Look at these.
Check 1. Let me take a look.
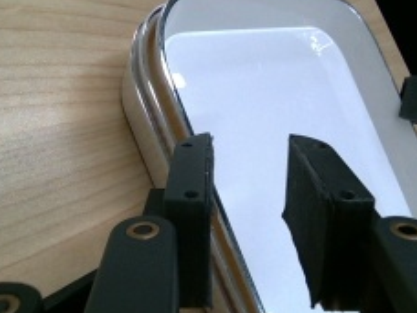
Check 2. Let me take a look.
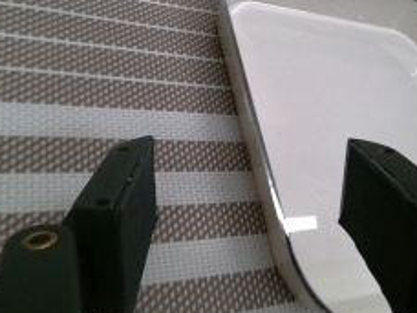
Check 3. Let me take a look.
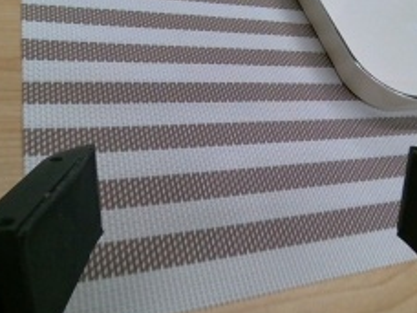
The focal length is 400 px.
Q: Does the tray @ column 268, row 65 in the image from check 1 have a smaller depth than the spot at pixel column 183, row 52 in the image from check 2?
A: no
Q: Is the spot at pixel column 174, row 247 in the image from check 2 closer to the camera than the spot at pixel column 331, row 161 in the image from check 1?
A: no
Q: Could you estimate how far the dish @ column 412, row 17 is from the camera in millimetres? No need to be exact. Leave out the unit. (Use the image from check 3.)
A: 267
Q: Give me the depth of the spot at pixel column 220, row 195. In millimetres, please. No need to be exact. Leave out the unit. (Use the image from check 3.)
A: 152
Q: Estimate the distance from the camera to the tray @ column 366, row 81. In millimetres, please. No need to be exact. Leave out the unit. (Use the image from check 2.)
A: 192
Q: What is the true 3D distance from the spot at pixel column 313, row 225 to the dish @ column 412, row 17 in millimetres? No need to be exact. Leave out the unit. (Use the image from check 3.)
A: 193
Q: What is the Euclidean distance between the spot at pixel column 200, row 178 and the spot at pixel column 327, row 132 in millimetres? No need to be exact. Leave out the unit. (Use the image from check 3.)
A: 71
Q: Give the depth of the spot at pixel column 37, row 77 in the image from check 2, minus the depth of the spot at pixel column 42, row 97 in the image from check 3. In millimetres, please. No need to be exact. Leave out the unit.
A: -27
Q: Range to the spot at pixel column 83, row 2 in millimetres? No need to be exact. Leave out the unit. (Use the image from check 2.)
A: 143
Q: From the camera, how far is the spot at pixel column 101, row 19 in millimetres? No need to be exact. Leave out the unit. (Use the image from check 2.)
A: 143
